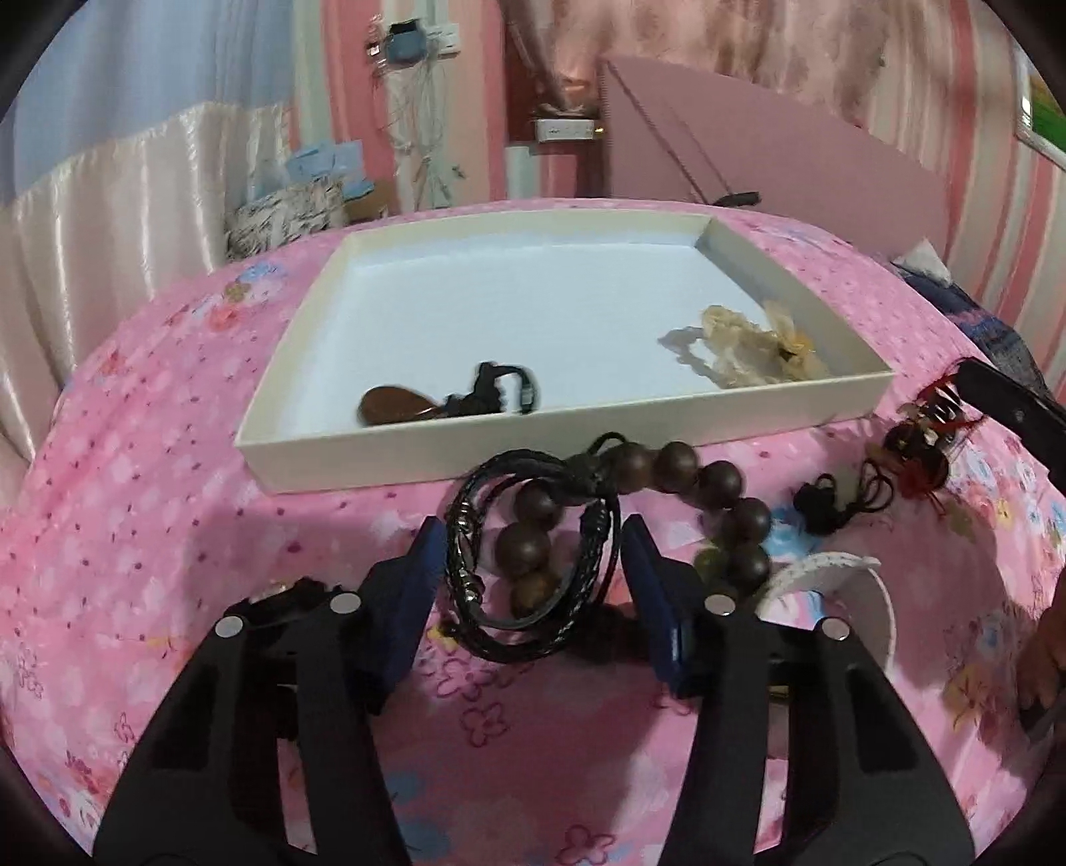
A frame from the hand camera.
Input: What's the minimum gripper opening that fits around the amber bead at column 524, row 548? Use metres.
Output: about 0.019 m
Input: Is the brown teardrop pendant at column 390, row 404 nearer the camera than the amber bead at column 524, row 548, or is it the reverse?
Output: the amber bead
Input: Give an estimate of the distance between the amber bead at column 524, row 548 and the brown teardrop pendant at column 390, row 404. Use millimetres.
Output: about 96 mm
